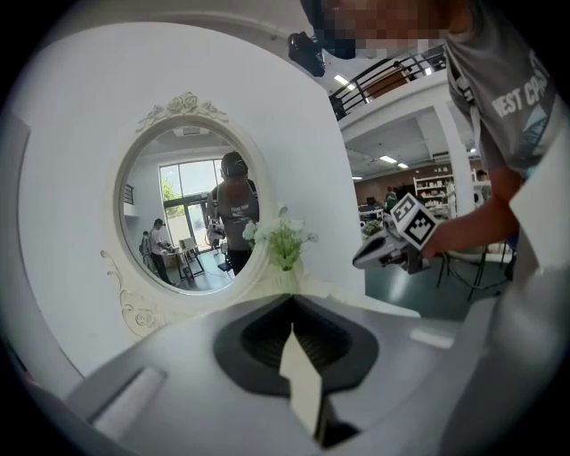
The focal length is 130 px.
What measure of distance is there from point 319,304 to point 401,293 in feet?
7.357

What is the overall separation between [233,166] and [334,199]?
20.76 inches

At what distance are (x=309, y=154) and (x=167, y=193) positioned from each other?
60.9 cm

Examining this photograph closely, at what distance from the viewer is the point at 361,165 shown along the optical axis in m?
4.296

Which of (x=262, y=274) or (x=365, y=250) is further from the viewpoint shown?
(x=262, y=274)

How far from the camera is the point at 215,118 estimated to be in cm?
32.9

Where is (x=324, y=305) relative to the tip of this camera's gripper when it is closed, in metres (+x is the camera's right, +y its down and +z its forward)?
(0.018, 0.000, -0.025)

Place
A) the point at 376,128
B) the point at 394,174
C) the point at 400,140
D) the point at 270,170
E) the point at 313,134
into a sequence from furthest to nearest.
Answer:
the point at 394,174 → the point at 400,140 → the point at 376,128 → the point at 313,134 → the point at 270,170

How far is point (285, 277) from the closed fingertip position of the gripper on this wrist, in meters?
0.323

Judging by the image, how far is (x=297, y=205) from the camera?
22.13 inches

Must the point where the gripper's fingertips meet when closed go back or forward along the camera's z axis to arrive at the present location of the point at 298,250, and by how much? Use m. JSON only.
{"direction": "forward", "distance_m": 0.323}

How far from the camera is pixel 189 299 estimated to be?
1.127 ft

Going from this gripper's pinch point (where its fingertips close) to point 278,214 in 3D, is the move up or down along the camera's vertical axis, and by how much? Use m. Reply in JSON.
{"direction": "up", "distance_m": 0.105}

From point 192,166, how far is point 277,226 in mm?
349

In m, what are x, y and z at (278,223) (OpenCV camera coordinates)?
(-0.029, -0.019, 0.440)

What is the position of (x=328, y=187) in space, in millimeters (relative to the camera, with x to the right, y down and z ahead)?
(216, -219, 672)

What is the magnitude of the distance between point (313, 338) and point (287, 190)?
51.5 centimetres

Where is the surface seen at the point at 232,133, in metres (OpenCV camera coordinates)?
(-0.185, -0.322, 0.374)

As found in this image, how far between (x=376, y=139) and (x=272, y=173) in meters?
3.901

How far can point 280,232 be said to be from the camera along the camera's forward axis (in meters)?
0.419

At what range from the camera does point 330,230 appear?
683mm

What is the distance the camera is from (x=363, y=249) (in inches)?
11.12

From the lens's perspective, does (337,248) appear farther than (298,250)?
Yes

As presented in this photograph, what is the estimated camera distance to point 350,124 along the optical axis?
2.485 metres

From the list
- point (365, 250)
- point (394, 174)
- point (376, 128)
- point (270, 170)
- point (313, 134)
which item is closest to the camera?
point (365, 250)

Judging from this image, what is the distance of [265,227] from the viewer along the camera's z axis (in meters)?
0.432

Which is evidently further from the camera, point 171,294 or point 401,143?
point 401,143
